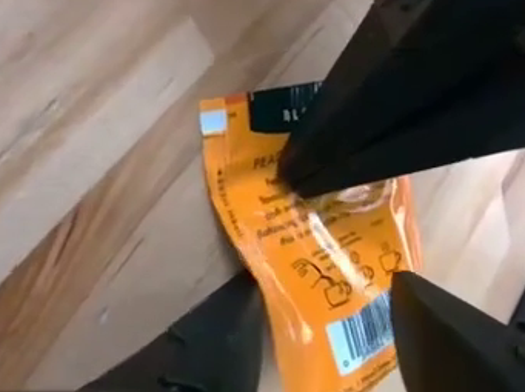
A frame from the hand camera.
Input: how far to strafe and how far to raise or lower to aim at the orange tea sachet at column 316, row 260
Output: left by 0.005 meters, then up by 0.007 meters
